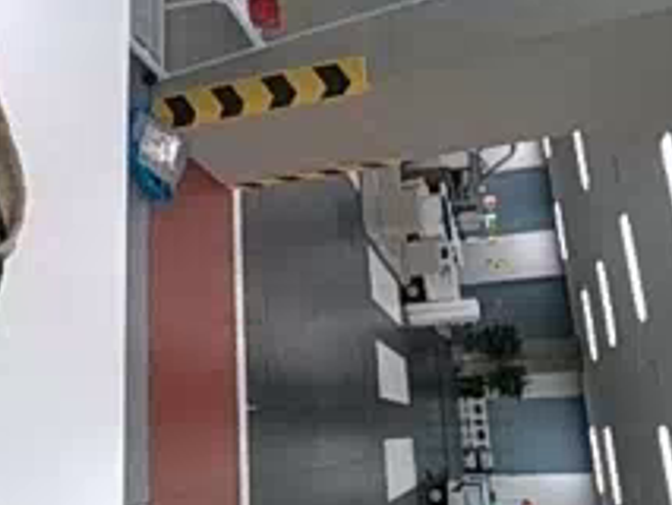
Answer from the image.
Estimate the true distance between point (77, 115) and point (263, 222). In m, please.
3.19
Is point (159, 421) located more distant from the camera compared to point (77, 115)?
yep
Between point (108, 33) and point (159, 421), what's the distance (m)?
1.91
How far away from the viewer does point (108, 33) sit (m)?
0.59
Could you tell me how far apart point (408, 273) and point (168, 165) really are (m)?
6.53
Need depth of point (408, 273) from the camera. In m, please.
8.60
